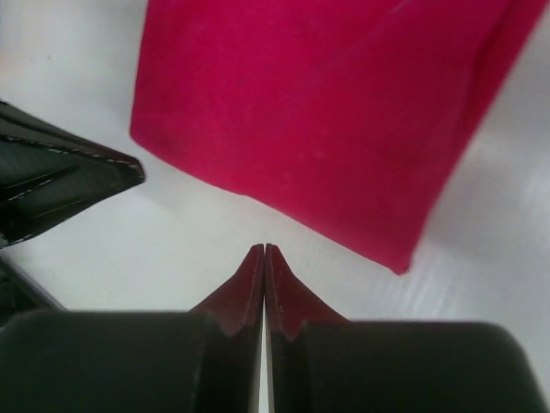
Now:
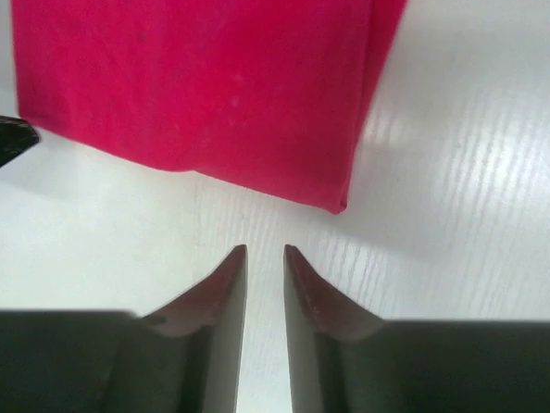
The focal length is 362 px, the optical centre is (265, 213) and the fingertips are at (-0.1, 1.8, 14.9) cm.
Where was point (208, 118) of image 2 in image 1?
[292, 164]
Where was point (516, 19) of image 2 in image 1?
out of view
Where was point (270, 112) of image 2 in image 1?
[351, 169]
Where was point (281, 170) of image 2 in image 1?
[353, 225]
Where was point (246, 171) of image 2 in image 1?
[320, 219]
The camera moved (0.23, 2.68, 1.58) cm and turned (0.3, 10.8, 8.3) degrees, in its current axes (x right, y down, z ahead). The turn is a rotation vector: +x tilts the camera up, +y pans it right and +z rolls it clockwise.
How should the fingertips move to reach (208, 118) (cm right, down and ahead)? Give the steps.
Match in image 1: (292, 164)
Lens distortion: small
Corrected for the turn = (292, 164) rotated by (-0.3, -10.8, -8.3) degrees = (216, 167)
Shift in y = 167 - 118 = 49 px
Pixels from centre = 167 - 213 = -46 px
Depth = (focal length * move down - pixels from centre * move ahead) / shift = (362 * 2.68 - (-46) * 1.58) / 49 = (970.16 - (-72.68)) / 49 = 1042.84 / 49 = 21.3 cm
Right of the camera = (x - centre x) * depth / focal length = (208 - 265) * 21.3 / 362 = -3.4 cm
Down from the camera = (y - centre y) * depth / focal length = (118 - 213) * 21.3 / 362 = -5.6 cm
Offset = (right, down, depth) - fingertips = (-3.4, -5.6, 21.3) - (-0.1, 1.8, 14.9) = (-3.3, -7.4, 6.4) cm
Between the fingers? no
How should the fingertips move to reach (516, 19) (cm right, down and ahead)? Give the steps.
Match in image 1: out of view, so can't triangulate
Depth: about 15.4 cm
Right of the camera = (x - centre x) * depth / focal length = (516 - 265) * 15.4 / 362 = 10.7 cm
Down from the camera = (y - centre y) * depth / focal length = (19 - 213) * 15.4 / 362 = -8.3 cm
Offset = (right, down, depth) - fingertips = (10.7, -8.3, 15.4) - (-0.1, 1.8, 14.9) = (10.8, -10.1, 0.5) cm
Between the fingers? no
